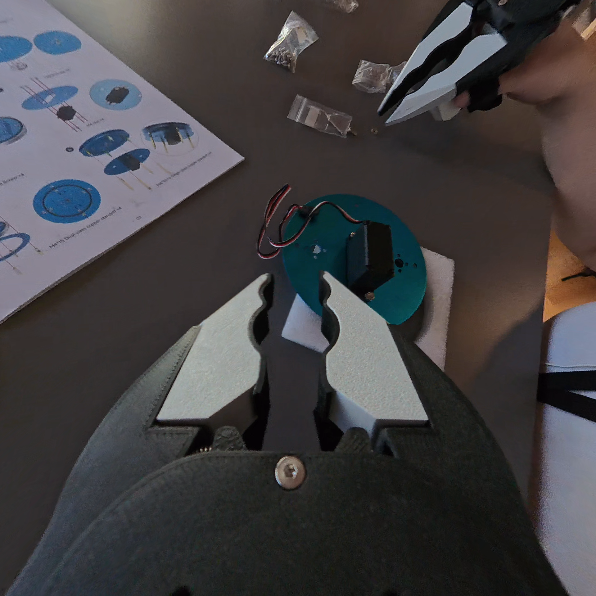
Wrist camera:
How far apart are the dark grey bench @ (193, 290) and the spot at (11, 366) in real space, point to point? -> 10.3 centimeters
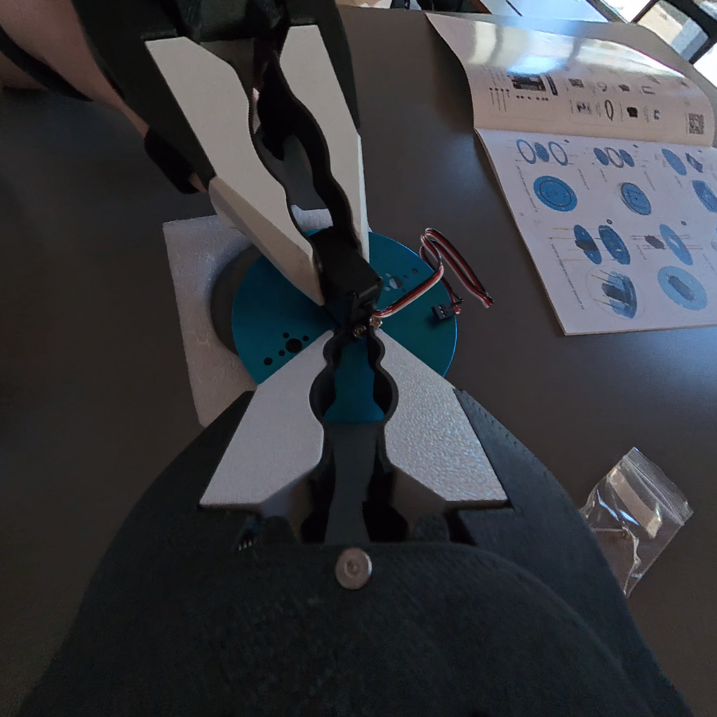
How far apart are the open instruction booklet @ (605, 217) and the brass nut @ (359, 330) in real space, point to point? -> 25.5 centimeters
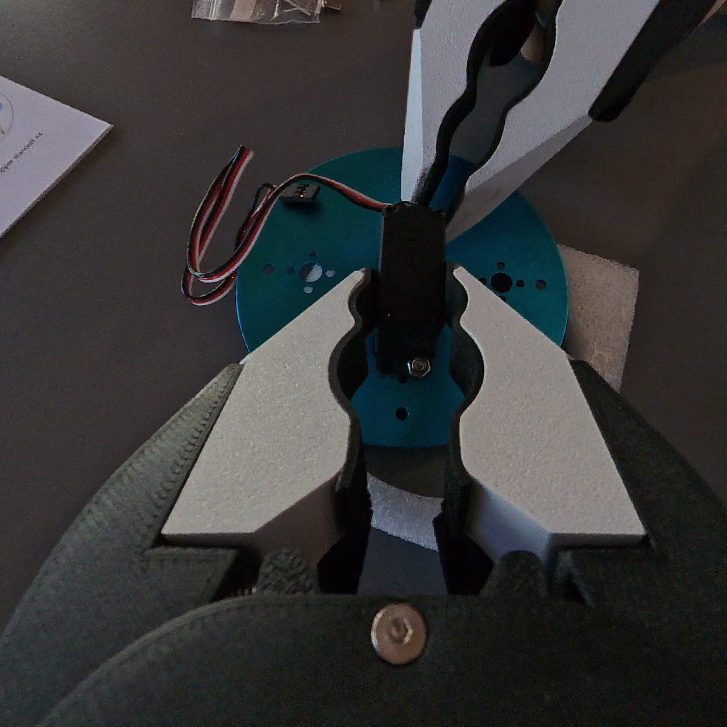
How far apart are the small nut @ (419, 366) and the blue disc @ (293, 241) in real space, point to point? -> 6.8 centimeters
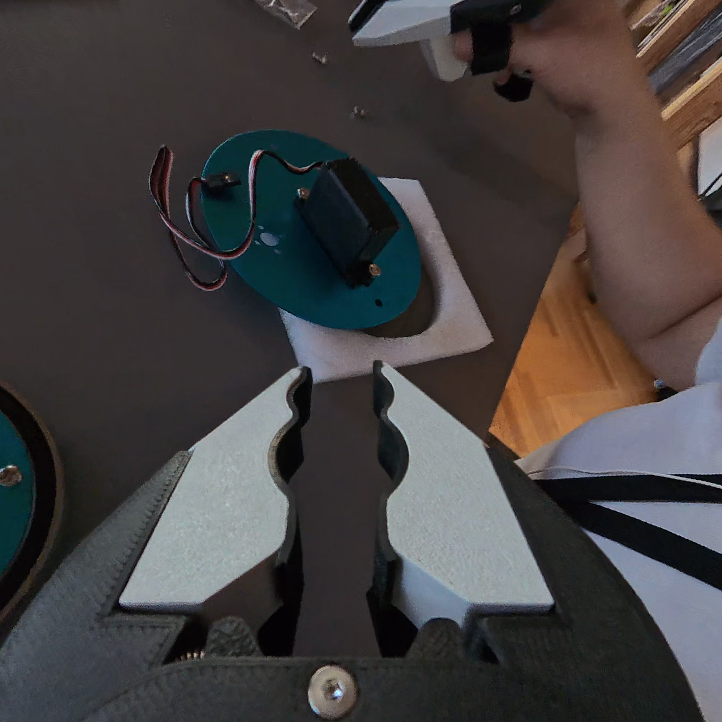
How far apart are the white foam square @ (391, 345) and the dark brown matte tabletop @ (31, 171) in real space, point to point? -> 17.3 centimeters
